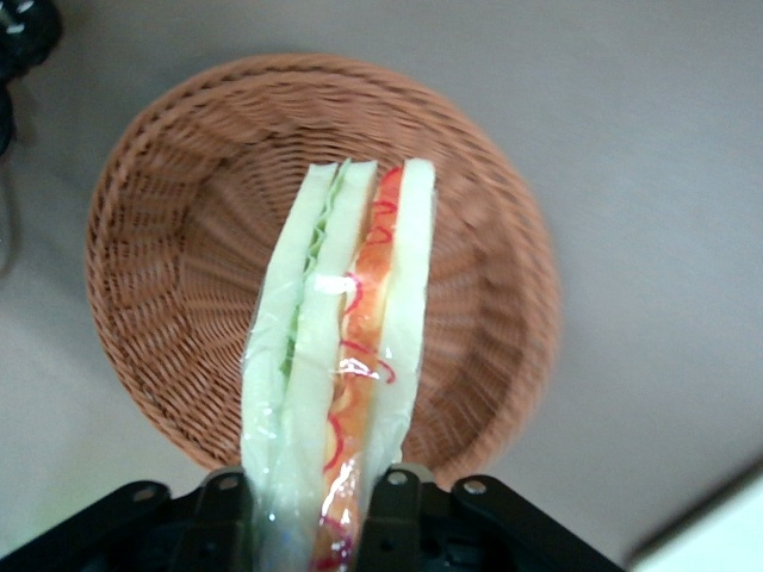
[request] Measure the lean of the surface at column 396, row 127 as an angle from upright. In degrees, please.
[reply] about 33 degrees
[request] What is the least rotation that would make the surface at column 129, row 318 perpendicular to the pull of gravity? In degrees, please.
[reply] about 60 degrees
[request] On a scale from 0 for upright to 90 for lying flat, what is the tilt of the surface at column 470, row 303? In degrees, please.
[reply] about 87 degrees
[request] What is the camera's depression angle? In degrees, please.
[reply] about 69 degrees
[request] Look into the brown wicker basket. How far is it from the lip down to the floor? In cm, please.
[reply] about 5 centimeters
